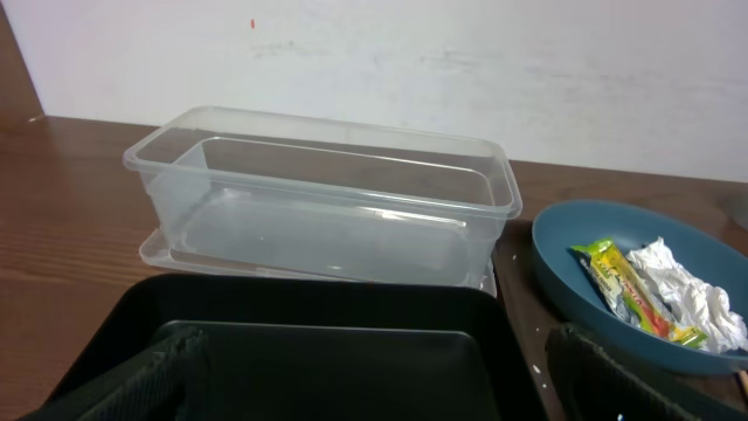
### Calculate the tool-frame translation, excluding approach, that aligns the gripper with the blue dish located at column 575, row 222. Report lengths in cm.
right 21.2cm / down 11.6cm

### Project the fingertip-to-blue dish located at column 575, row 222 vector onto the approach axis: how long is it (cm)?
28.7cm

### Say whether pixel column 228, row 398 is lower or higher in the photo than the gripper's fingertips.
lower

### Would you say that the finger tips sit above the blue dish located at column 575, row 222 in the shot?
no

